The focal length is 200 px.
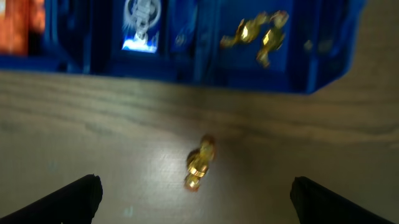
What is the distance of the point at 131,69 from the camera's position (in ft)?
0.590

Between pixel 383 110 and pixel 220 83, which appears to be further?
pixel 383 110

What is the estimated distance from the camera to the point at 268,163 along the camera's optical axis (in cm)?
23.1

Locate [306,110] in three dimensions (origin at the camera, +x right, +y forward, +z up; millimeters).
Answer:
(123, 230, 4)

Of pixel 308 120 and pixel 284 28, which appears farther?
pixel 308 120

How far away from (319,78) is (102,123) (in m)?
0.207

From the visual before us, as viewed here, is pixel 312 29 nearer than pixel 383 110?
Yes

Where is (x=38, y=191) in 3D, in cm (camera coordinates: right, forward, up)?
(-16.5, 21.0, -8.0)

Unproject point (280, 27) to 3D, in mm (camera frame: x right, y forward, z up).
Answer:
(85, 210, 90)

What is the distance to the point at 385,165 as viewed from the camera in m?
0.246

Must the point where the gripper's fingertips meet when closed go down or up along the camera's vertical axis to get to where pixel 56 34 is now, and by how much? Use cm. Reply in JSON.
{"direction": "up", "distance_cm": 7.9}

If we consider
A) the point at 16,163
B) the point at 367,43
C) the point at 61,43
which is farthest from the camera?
the point at 367,43

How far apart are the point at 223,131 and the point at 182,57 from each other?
90 mm

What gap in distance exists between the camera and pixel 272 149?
23.0 centimetres

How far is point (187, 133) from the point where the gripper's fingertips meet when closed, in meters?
0.121

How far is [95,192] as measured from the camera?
0.092 m

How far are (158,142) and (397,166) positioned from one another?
288 mm

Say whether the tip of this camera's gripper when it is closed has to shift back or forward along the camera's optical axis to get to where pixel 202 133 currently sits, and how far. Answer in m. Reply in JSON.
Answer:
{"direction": "forward", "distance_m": 0.121}

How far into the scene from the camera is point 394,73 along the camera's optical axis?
0.236 metres

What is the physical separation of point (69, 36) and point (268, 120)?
19.8cm

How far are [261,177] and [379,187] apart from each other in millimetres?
151

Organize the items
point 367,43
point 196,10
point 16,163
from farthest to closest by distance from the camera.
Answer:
point 367,43 → point 16,163 → point 196,10

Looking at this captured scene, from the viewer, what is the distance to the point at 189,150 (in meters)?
0.221

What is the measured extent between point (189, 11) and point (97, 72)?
9.1cm

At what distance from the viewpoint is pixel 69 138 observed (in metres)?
0.208

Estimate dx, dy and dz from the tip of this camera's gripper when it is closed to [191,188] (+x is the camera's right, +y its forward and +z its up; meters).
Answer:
(-0.008, 0.125, -0.051)

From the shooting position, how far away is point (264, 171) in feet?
0.760
